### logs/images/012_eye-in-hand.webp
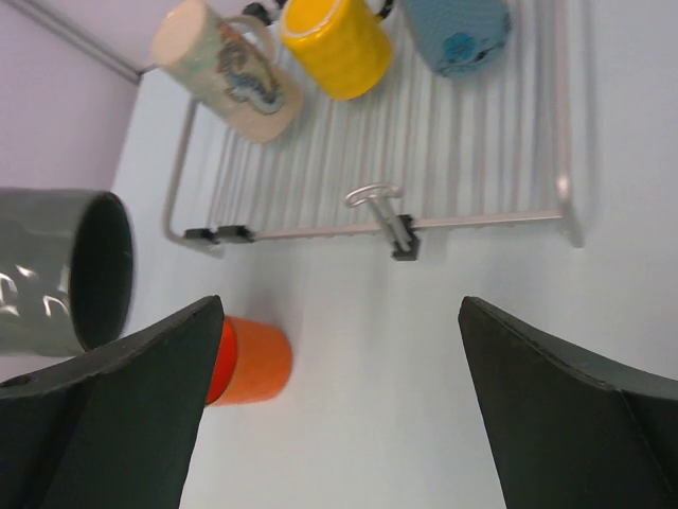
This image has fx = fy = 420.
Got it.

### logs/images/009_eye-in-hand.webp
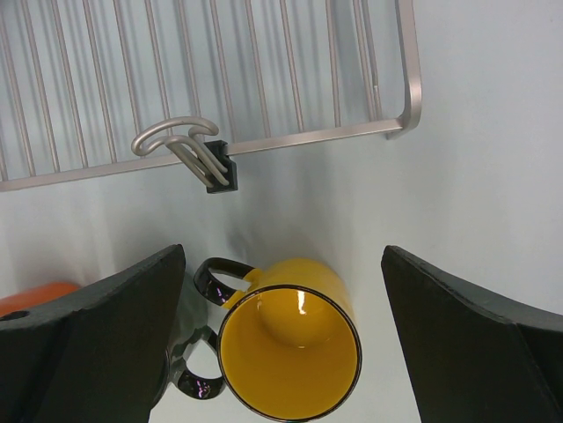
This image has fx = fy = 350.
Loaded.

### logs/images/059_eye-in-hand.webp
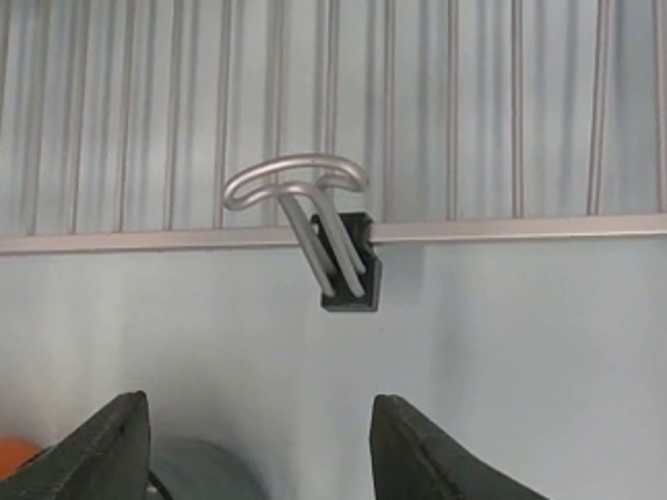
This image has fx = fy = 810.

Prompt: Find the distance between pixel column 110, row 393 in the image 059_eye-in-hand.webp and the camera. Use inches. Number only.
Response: 14.9

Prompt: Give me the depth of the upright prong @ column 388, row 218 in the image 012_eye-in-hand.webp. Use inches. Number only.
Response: 12.4

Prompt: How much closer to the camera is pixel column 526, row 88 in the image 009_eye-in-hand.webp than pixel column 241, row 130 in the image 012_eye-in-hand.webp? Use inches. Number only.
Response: 9.0

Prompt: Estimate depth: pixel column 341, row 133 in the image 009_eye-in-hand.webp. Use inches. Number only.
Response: 8.0

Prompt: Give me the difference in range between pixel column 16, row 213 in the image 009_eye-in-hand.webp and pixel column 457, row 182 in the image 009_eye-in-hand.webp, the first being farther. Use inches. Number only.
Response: 2.3

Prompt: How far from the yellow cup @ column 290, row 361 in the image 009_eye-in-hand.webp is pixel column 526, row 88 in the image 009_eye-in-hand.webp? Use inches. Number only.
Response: 10.5

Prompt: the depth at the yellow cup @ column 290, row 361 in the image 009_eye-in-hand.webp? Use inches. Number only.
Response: 10.3

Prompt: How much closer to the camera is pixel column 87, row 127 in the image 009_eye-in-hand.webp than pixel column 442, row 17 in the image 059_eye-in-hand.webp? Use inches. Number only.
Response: 2.4

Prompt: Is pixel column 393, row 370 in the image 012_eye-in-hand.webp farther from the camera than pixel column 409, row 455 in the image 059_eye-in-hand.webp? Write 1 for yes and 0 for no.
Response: 1

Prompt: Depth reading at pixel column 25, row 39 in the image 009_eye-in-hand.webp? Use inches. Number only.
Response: 11.7

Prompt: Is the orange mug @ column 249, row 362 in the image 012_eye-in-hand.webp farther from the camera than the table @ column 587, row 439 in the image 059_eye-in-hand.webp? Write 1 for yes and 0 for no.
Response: 1

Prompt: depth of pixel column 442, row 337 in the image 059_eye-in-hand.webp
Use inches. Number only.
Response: 13.2

